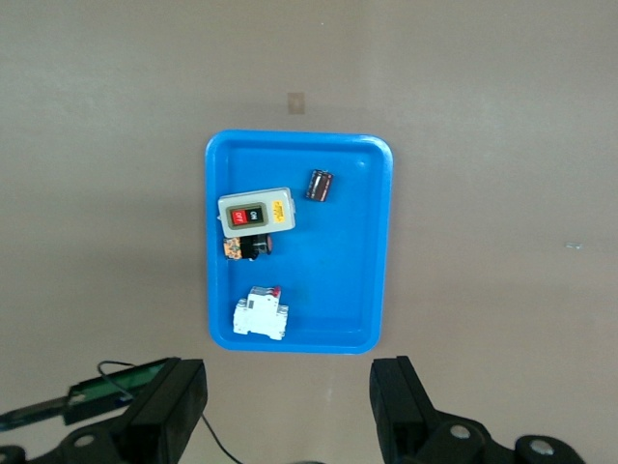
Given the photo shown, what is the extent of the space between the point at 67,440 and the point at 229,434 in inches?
23.86

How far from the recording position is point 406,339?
61.1 cm

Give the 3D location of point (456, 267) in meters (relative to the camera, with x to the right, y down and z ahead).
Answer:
(0.226, 0.049, 0.584)

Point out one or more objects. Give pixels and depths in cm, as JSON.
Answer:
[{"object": "blue tray", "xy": [368, 242], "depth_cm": 57.1}]

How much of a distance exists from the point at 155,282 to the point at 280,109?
331 millimetres

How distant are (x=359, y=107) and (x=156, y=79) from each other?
0.292 m

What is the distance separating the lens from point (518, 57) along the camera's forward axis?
52.0cm

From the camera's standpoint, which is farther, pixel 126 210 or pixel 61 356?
pixel 61 356

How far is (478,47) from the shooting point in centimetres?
51.7

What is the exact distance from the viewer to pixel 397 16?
1.674ft

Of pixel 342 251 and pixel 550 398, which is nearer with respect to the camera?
pixel 342 251

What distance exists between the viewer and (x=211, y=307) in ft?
1.871

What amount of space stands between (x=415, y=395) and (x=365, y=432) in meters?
0.575

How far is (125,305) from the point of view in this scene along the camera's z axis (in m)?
0.601

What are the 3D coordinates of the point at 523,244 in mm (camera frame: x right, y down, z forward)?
(328, 12, 576)

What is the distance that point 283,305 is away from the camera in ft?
1.918

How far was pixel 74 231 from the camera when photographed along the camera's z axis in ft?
1.888

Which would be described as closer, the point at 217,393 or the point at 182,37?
the point at 182,37
